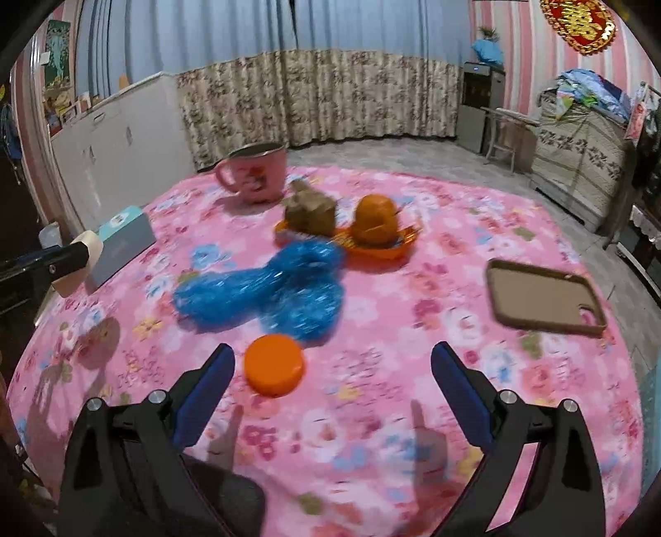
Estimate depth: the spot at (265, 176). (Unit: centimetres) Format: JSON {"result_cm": 28.9}
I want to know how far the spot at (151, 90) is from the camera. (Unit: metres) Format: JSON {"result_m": 0.928}
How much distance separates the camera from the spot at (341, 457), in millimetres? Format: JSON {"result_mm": 107}
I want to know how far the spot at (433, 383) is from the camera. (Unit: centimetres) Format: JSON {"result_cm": 13.8}
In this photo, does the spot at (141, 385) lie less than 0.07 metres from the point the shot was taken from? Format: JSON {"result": false}
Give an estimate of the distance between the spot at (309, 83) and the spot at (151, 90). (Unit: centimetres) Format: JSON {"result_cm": 131.9}
